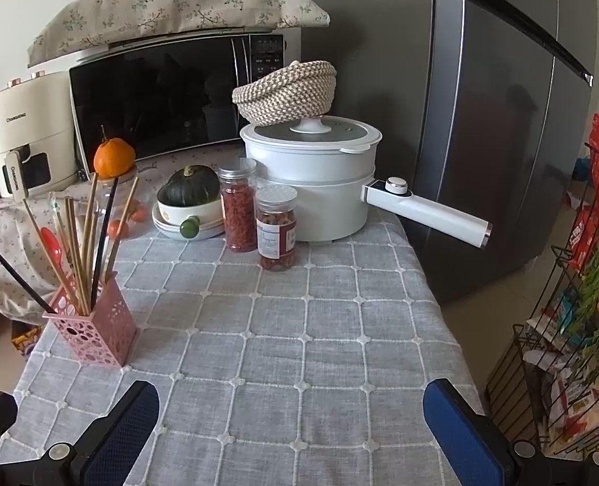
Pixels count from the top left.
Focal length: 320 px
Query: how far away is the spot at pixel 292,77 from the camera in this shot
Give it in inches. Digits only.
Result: 17
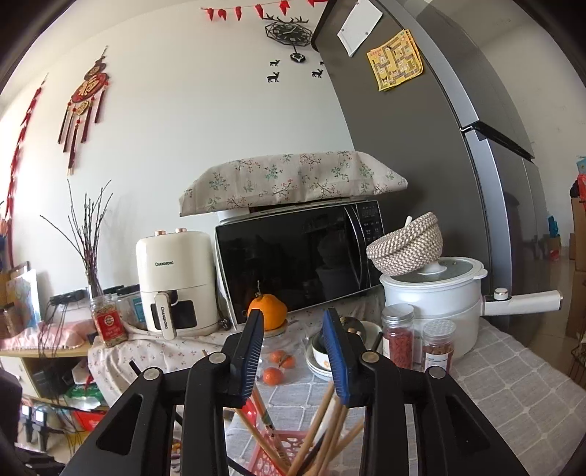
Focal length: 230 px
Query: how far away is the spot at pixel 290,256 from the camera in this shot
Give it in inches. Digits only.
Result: 21
